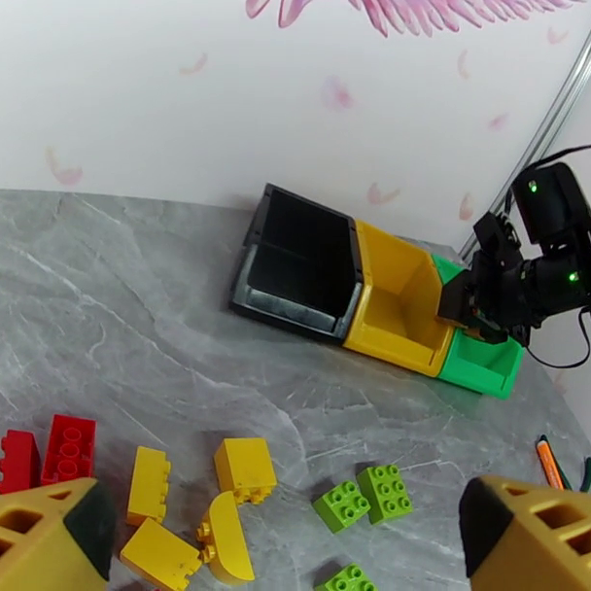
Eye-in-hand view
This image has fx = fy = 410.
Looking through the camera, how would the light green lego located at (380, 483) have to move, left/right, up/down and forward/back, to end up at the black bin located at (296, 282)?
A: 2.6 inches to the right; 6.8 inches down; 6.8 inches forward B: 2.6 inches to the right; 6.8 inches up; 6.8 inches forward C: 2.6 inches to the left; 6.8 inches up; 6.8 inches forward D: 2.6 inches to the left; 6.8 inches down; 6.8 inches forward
C: 2.6 inches to the left; 6.8 inches up; 6.8 inches forward
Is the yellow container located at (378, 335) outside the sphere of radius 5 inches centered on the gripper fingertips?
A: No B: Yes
B: Yes
